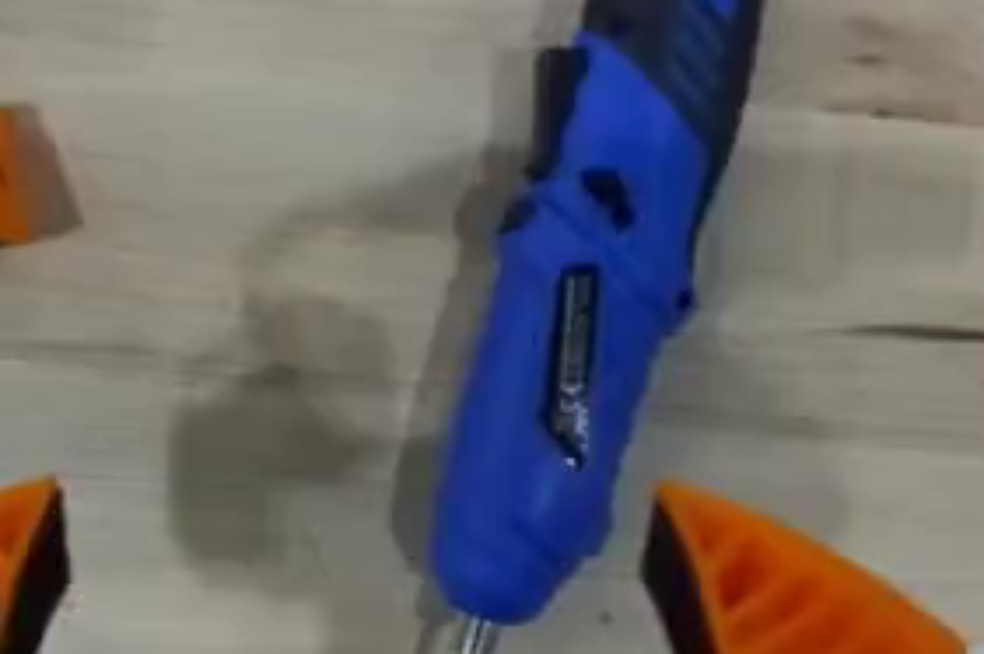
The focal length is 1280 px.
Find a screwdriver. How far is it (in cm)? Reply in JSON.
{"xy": [639, 92], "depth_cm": 32.0}
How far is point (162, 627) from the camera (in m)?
0.377
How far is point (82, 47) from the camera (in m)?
0.356
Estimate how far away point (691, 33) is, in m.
0.319
